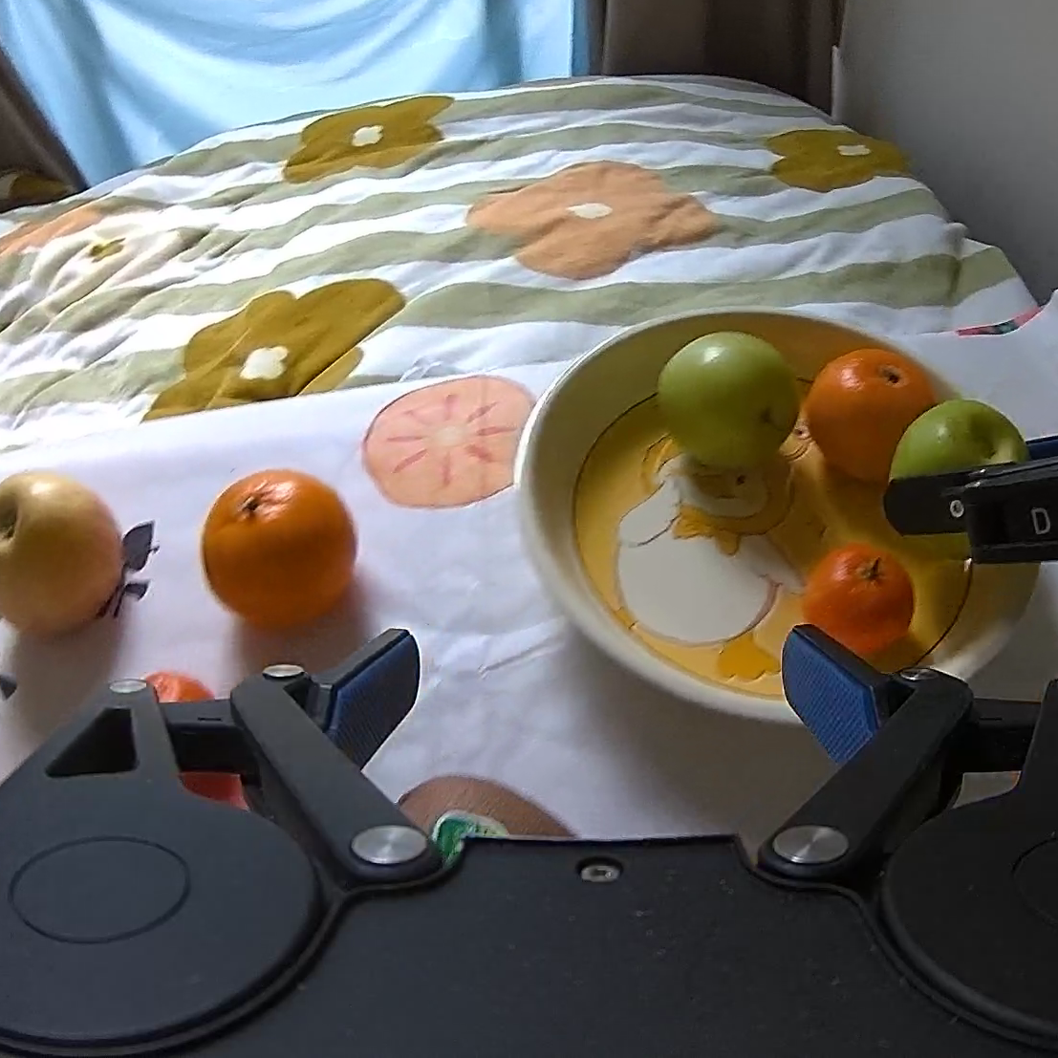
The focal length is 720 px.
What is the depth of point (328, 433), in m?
0.319
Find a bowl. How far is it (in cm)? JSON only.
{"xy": [679, 572], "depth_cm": 25.7}
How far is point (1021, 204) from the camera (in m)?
0.853
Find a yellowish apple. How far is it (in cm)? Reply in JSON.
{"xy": [47, 547], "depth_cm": 21.5}
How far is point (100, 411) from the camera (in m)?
0.634
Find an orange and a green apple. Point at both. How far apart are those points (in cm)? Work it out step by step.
Orange: pixel (280, 542), depth ≈ 22.6 cm
Green apple: pixel (726, 391), depth ≈ 26.0 cm
Difference across the image ≈ 16.5 cm
Depth difference = 26.0 - 22.6 = 3.4 cm
Total distance = √(difference across the image² + depth difference²) = √(16.5² + 3.4²) = 16.8 cm
